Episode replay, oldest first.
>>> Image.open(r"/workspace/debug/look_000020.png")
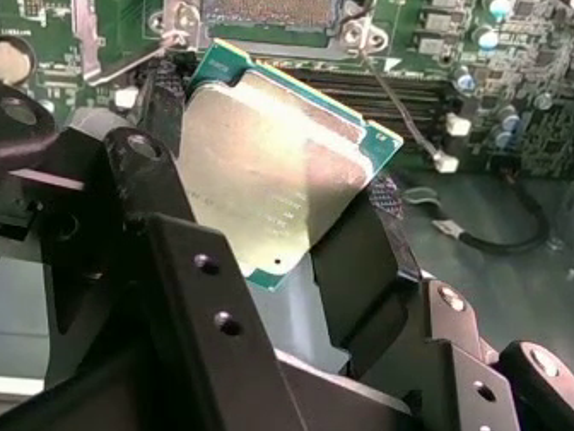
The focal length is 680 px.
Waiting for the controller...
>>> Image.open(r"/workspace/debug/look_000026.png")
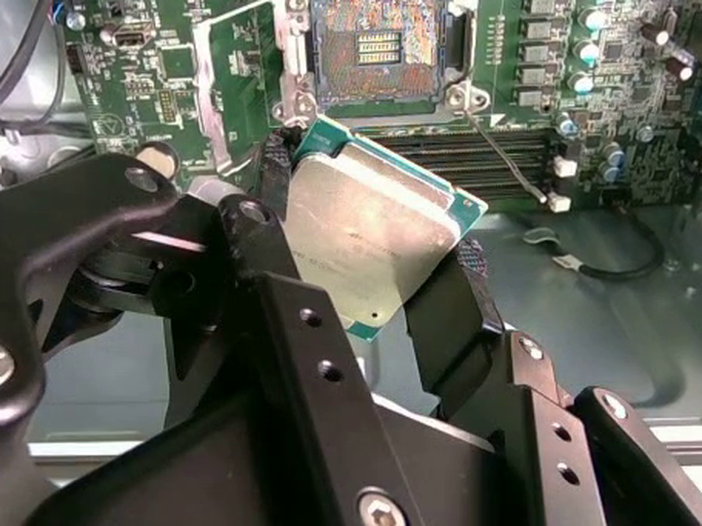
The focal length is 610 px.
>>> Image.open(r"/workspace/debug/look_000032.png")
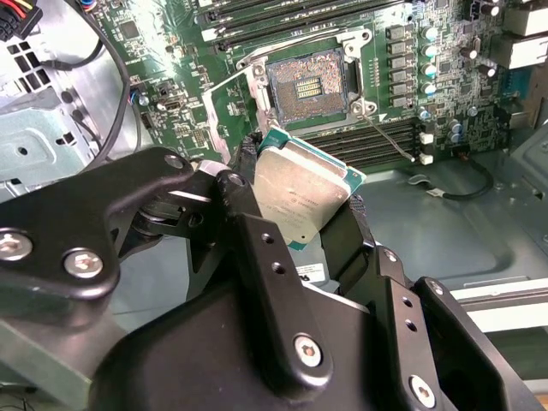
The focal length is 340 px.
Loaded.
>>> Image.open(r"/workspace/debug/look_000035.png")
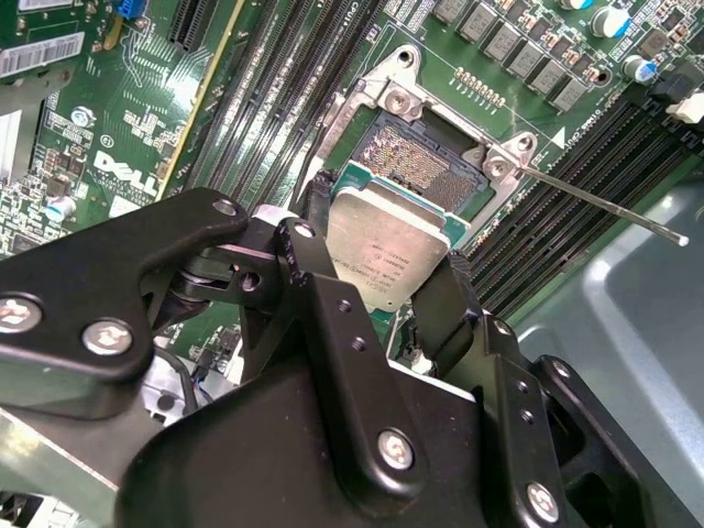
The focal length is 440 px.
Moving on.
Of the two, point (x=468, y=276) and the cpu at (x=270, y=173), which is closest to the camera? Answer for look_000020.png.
cpu at (x=270, y=173)
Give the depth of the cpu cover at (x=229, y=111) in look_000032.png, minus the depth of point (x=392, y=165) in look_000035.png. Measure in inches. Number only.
4.5
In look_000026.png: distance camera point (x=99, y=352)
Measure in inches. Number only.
9.8
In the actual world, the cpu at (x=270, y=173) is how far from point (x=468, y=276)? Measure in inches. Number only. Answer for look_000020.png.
6.6
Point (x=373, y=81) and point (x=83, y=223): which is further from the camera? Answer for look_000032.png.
point (x=373, y=81)
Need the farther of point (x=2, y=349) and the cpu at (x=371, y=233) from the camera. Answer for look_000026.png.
cpu at (x=371, y=233)
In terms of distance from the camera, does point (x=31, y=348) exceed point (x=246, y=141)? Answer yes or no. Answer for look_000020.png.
yes
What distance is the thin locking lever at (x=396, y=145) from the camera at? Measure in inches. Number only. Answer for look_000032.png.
11.7
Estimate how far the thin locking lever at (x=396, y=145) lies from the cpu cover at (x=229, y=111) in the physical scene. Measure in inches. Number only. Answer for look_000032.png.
5.8
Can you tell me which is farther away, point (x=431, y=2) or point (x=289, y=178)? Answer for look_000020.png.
point (x=431, y=2)
